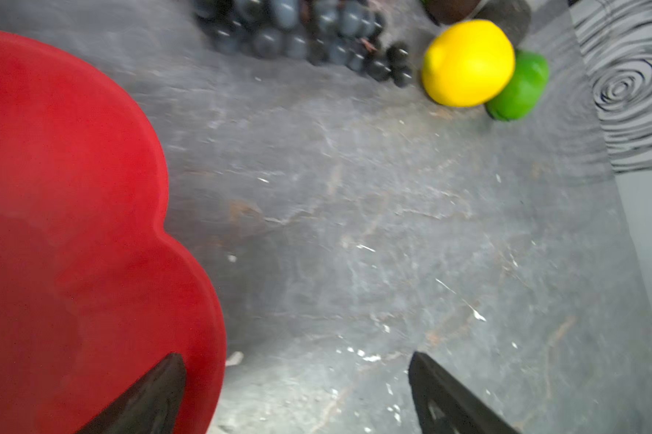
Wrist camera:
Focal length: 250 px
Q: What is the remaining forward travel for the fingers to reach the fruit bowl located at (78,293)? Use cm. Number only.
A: 2.2
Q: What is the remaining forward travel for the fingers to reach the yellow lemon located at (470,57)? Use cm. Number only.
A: 18.4
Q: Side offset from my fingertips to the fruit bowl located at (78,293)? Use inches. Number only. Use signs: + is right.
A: -3.8
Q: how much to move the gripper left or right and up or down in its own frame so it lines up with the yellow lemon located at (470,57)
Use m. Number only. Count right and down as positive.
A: 0.146, -0.111
